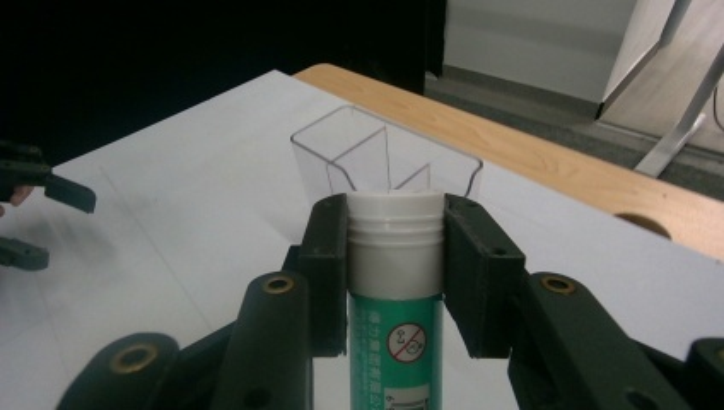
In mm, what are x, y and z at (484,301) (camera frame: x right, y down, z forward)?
(25, 20, 75)

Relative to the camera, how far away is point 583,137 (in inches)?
58.11

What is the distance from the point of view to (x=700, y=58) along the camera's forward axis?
1819mm

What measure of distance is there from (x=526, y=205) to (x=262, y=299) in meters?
0.318

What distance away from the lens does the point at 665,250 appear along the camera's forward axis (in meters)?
0.288

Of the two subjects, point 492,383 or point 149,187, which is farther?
point 149,187

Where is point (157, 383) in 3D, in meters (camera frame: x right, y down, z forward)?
(-0.029, 0.026, 0.053)

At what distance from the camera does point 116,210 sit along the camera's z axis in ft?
1.290

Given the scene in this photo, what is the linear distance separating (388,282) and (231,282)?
0.253 m

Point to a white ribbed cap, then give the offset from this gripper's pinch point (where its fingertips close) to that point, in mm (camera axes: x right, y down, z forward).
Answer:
(393, 282), offset (-1, 12, -24)

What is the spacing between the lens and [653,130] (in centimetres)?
143.7

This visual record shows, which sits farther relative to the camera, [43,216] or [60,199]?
[43,216]

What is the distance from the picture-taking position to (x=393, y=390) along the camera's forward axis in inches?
3.52

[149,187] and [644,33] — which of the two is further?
[644,33]

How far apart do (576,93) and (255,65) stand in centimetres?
128.1

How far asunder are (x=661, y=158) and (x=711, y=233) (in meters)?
1.216

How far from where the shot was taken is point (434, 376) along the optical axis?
0.092 m

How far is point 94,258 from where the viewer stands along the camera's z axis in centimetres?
34.5
